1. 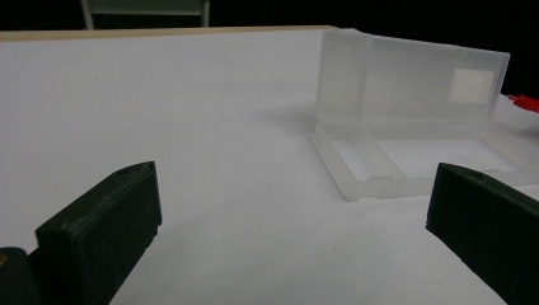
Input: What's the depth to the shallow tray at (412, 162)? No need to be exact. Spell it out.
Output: twenty-five centimetres
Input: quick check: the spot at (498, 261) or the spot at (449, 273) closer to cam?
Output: the spot at (498, 261)
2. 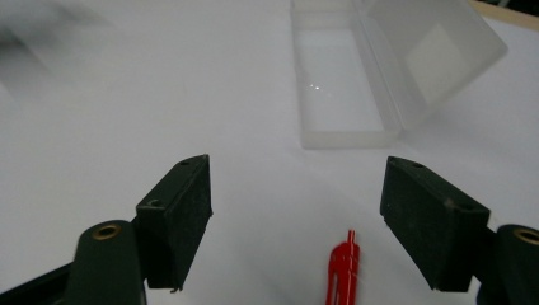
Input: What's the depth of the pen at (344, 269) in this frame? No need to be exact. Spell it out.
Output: fifteen centimetres
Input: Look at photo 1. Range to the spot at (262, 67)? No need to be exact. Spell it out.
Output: thirty-seven centimetres
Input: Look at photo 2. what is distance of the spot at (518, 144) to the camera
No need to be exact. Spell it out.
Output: twenty-one centimetres
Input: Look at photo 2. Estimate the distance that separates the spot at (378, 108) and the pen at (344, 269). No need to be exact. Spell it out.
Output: fourteen centimetres
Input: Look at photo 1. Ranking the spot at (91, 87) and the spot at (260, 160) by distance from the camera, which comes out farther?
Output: the spot at (91, 87)
